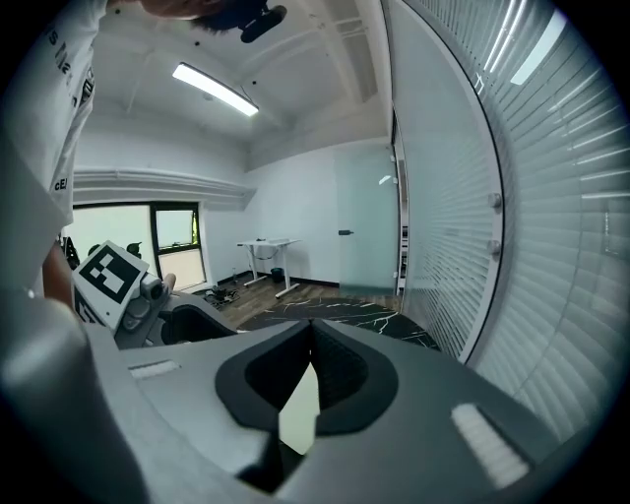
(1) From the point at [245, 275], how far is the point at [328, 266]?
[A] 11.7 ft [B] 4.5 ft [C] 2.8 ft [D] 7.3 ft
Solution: [D]
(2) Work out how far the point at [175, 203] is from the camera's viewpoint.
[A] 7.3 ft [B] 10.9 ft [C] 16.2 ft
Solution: [A]
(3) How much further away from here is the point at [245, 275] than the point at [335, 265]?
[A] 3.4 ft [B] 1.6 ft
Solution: [A]
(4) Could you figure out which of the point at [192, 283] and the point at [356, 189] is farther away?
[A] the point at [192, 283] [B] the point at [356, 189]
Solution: [A]
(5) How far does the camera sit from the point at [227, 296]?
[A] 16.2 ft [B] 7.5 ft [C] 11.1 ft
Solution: [B]
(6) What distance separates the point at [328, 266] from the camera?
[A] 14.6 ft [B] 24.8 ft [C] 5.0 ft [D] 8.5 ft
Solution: [D]
